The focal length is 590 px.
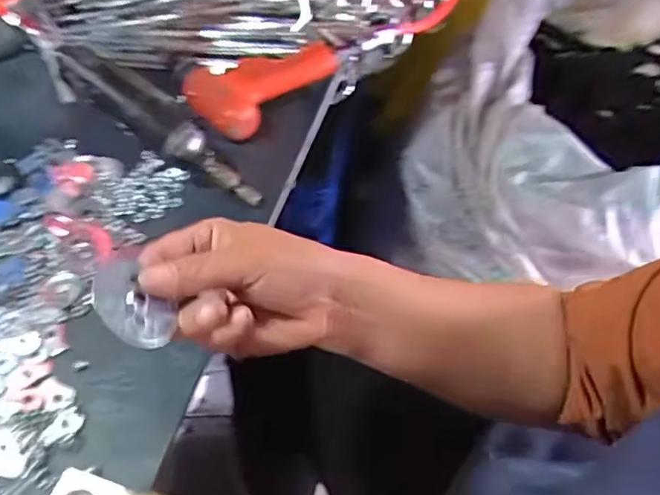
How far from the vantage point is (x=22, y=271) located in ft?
1.464

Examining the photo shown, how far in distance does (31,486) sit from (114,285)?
173mm

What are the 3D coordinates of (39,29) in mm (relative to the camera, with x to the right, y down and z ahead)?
(-247, -186, 469)

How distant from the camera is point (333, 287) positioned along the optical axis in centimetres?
32.5

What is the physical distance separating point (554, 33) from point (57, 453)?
0.860m

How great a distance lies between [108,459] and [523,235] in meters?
0.489

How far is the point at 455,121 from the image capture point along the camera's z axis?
71.2 centimetres

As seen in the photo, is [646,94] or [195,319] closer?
[195,319]

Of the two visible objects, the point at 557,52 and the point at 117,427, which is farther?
the point at 557,52

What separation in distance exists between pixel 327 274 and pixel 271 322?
40mm

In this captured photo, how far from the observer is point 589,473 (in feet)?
1.023

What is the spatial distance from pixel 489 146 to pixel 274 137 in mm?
235

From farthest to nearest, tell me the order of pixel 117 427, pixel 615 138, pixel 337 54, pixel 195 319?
pixel 615 138, pixel 337 54, pixel 117 427, pixel 195 319

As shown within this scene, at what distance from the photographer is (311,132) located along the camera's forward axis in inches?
24.05

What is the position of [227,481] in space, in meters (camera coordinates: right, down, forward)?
(-0.140, 0.316, 0.771)

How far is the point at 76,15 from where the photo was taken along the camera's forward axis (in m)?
0.717

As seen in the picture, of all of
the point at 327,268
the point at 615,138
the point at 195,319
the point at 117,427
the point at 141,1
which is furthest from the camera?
the point at 615,138

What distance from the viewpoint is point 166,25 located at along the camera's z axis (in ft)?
2.220

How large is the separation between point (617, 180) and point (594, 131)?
0.276 metres

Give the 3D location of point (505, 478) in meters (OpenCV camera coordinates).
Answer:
(0.128, 0.173, 0.461)

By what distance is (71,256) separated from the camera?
45.2cm

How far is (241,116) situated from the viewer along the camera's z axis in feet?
1.788

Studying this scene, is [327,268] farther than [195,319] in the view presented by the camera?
Yes
